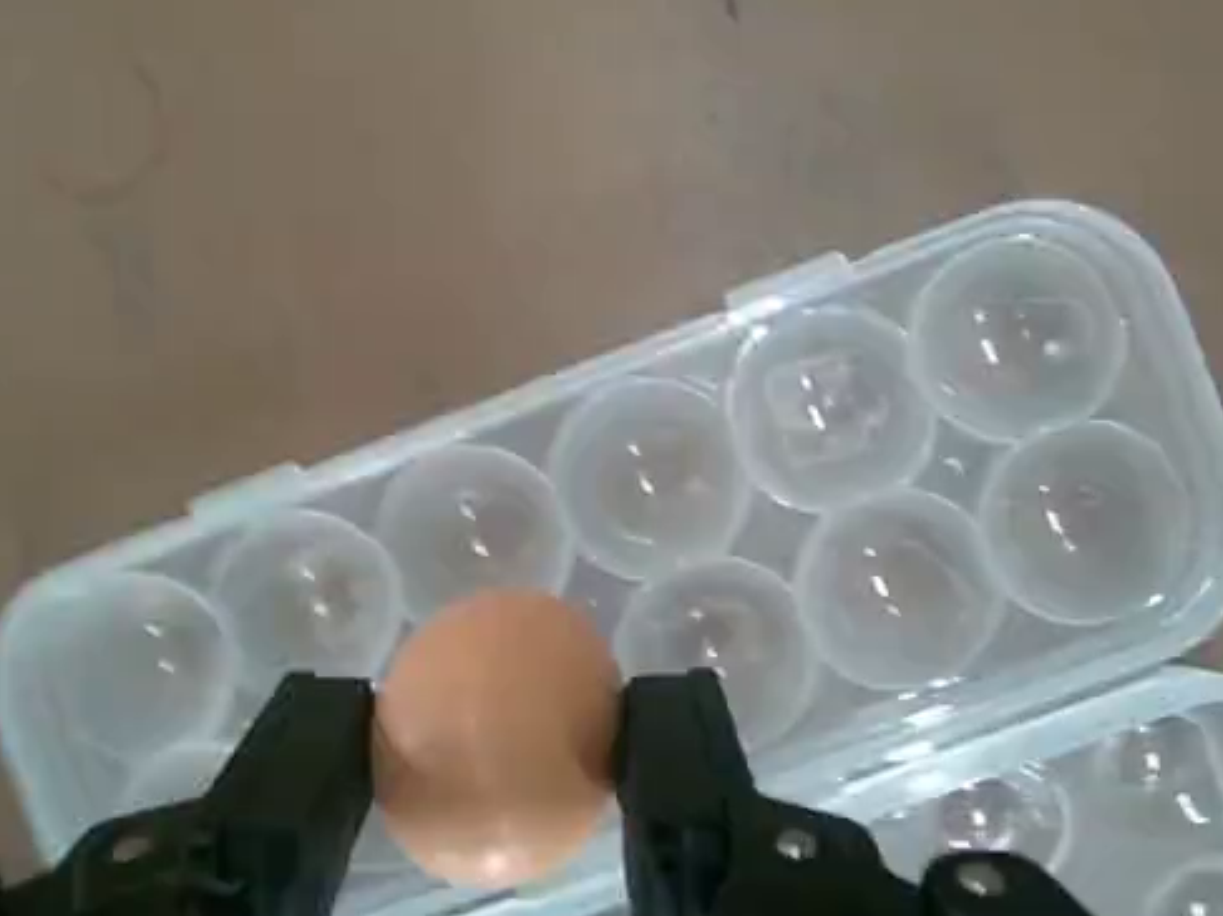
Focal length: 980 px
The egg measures 3.2 cm across.
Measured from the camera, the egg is 13.1 cm away.
